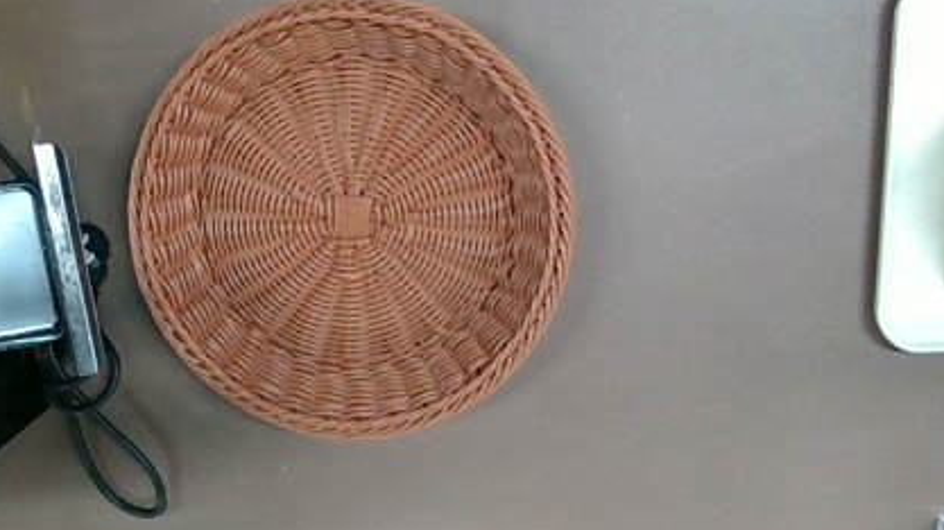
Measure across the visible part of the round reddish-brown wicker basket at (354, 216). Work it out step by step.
Real size ≈ 28.8 cm
Edges: (130, 215), (571, 215)
Size in pixels = 571 - 130 = 441 px
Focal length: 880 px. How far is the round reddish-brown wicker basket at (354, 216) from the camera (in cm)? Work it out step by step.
Depth = focal length · real size / size in pixels = 880 · 28.8 / 441 = 57.5 cm
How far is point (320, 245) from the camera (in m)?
0.616
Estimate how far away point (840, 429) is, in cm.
64.8
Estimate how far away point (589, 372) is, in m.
0.646
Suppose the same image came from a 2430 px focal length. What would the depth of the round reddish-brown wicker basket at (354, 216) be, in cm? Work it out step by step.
Depth = focal length · real size / size in pixels = 2430 · 28.8 / 441 = 158.7 cm
